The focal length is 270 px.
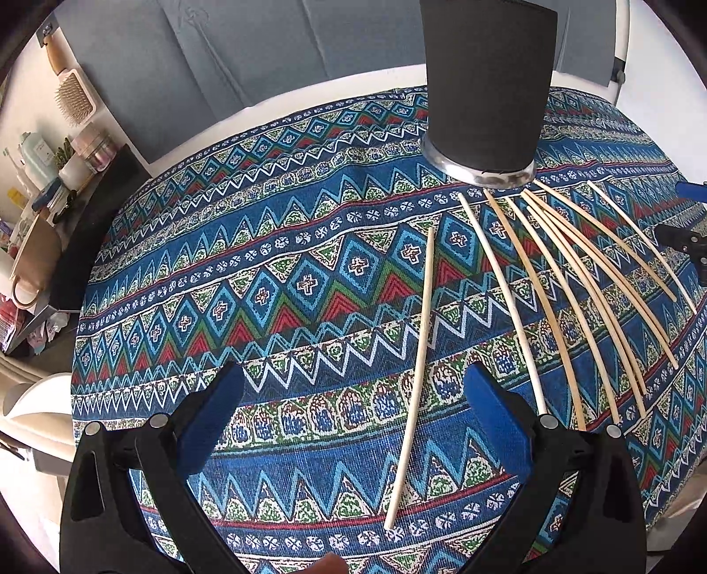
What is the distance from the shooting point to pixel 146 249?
24.7 centimetres

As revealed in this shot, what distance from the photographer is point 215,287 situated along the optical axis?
19.9cm

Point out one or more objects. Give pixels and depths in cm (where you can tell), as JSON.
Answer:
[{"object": "others", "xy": [575, 287], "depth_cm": 14.7}, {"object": "tall black holder cup", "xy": [486, 88], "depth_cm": 13.3}, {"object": "patterned blue tablecloth", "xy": [265, 287], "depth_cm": 18.9}, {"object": "hairbrush", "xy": [75, 97]}]

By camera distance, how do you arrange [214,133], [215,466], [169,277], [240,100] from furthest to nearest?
[214,133], [240,100], [169,277], [215,466]

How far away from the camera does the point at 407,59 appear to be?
34.7cm

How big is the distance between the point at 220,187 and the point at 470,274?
0.27 metres

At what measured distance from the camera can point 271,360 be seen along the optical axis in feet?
0.54

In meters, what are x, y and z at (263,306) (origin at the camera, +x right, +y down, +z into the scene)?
(-0.063, 0.013, 0.183)

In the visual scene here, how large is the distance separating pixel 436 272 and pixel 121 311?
1.004 ft

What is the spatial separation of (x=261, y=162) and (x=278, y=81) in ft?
0.72

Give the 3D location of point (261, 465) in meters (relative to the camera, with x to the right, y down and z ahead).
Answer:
(-0.054, 0.106, 0.131)

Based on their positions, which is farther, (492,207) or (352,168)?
(352,168)

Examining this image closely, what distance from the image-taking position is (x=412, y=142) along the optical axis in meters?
0.24

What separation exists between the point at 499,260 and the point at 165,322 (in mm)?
267

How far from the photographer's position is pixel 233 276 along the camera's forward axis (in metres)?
0.20

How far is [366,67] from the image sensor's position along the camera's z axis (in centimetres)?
35.7

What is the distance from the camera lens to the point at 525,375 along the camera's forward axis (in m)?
0.13

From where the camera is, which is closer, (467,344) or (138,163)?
(467,344)
